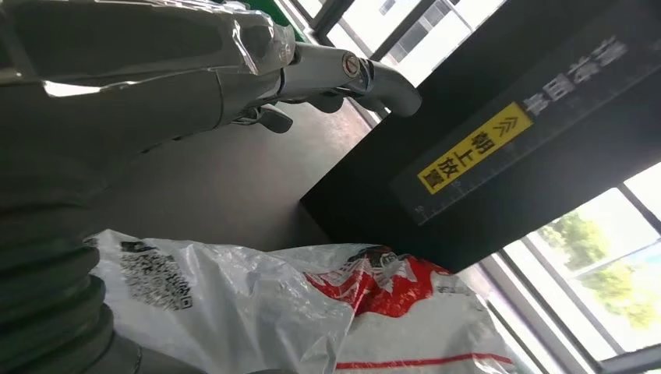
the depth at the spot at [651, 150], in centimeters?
Roughly 21.5 cm.
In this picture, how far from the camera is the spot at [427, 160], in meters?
Roughly 0.289 m.
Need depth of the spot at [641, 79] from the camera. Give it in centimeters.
Roughly 20.8 cm.
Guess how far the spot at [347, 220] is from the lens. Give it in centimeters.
Roughly 34.4 cm.
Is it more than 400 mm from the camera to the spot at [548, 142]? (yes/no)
No.
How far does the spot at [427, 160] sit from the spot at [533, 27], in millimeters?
Roughly 119 mm.
